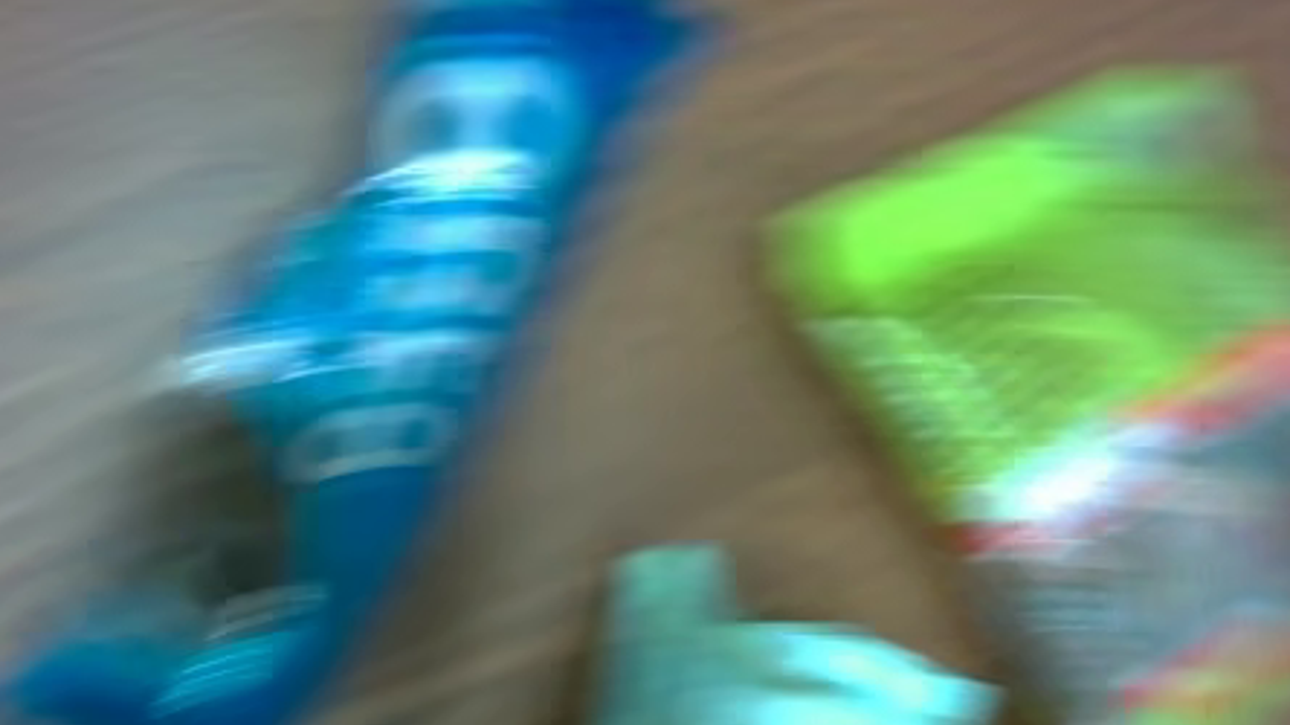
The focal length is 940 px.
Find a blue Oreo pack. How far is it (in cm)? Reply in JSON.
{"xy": [360, 346], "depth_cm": 18.0}
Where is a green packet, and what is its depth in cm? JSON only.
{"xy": [1108, 355], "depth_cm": 26.1}
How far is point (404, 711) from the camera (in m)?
0.22
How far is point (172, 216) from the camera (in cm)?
20.0
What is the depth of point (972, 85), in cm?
24.9
